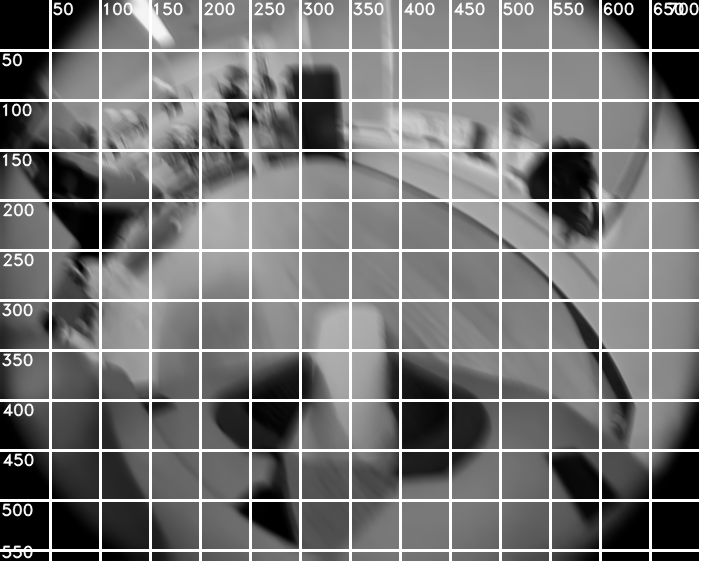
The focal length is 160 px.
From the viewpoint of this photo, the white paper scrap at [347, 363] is 7.8 cm away.
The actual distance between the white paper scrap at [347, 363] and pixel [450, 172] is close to 115.5 cm.
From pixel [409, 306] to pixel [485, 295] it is 9.5 cm.
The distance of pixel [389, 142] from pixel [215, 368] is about 154.3 cm.
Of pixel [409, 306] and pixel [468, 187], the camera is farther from pixel [468, 187].
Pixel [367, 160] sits 138.7 cm from the camera.
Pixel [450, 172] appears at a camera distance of 80.1 cm.
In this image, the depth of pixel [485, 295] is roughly 15.4 cm.
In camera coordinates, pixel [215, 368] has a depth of 12.3 cm.
